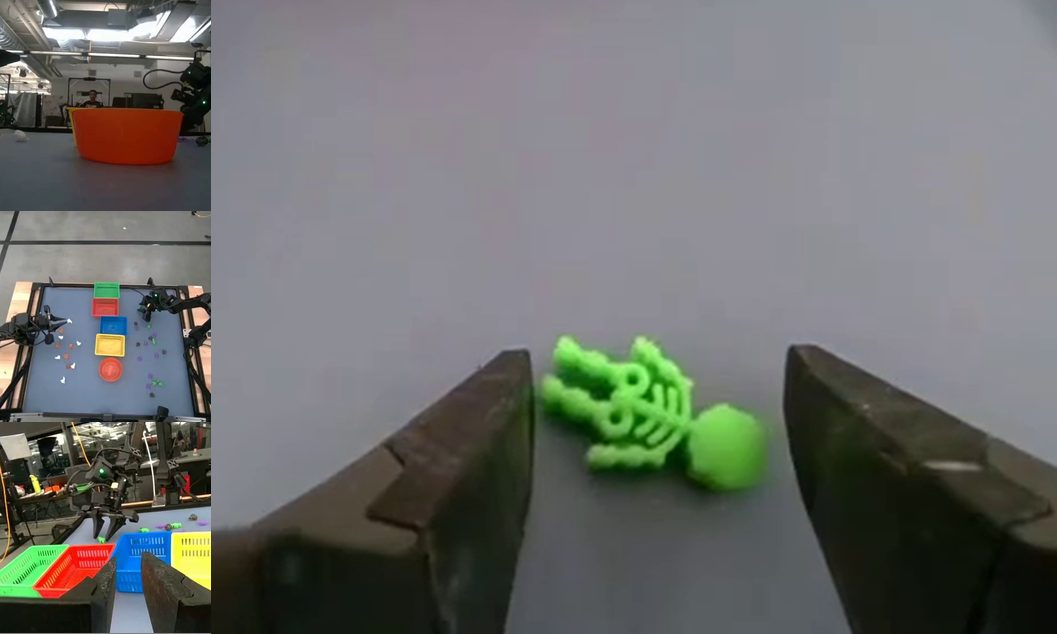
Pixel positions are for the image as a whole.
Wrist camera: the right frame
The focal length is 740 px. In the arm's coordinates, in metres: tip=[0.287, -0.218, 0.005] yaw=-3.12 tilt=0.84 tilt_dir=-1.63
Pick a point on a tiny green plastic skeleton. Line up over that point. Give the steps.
Tiny green plastic skeleton: at (646, 417)
Going straight down, the gripper lands at: (655, 394)
Offset right in the image ≈ -0.001 m
Offset up in the image ≈ -0.003 m
Image right, in the arm's axes = (cos(yaw), sin(yaw)) = (cos(-3.12), sin(-3.12)) = (-1.000, -0.022)
Image up, in the arm's axes = (-sin(yaw), cos(yaw)) = (0.022, -1.000)
Move = offset right × image right + offset up × image up = -0.001 × (-1.000, -0.022) + (-0.003) × (0.022, -1.000) = (0.001, 0.003) m
New position = tip + move = (0.287, -0.218) + (0.001, 0.003) = (0.288, -0.215) m
Distance to move = √(0.001² + 0.003²) = 0.003 m
Lined up before the move (within 0.02 m)? 0.003 < 0.02, so yes
